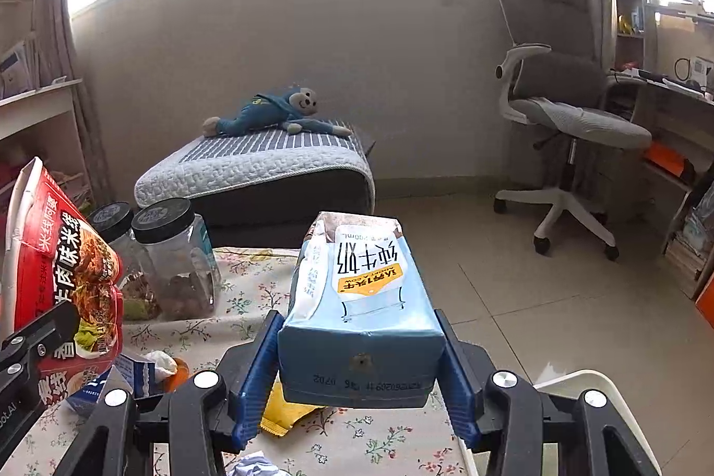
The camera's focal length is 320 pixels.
camera to the light blue milk carton at pixel [361, 339] distance pls
(Unit: inches)
3.6
camera to the yellow wrapper at pixel [280, 414] distance pls
(Unit: inches)
11.0
Planning a pinch grasp on the light blue milk carton at pixel [361, 339]: how wide is it, in inches?
1.8
